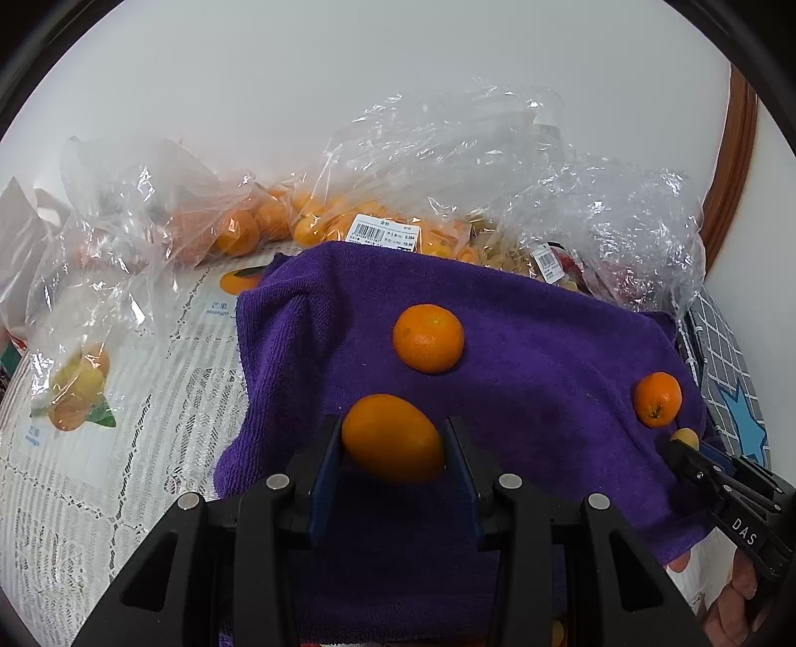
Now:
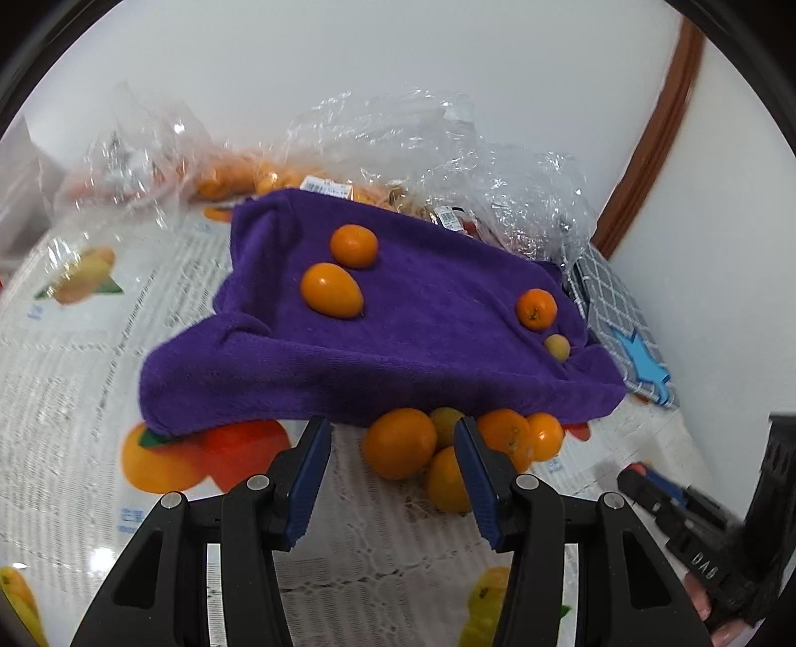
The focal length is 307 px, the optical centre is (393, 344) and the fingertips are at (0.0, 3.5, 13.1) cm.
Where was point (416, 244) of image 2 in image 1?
[510, 310]
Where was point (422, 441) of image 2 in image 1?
out of view
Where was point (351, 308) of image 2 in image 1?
[424, 464]
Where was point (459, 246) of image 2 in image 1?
[564, 307]
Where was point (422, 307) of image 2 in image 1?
[523, 431]
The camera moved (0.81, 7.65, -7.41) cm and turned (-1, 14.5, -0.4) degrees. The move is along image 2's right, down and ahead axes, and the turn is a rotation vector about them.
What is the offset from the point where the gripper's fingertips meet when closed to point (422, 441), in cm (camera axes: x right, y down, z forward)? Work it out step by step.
Same point in image 1: out of view, so can't triangulate
Depth by eye ≈ 13.2 cm
Right of the camera = (x − centre x) × depth ÷ focal length = (422 − 393) × 13.2 ÷ 307 = 1.2 cm
Down from the camera = (y − centre y) × depth ÷ focal length = (441 − 344) × 13.2 ÷ 307 = 4.2 cm
Offset = (right, down, depth) − fingertips = (1.2, 4.2, 13.2) − (0.0, 3.5, 13.1) = (1.2, 0.7, 0.1) cm
Between the fingers? yes
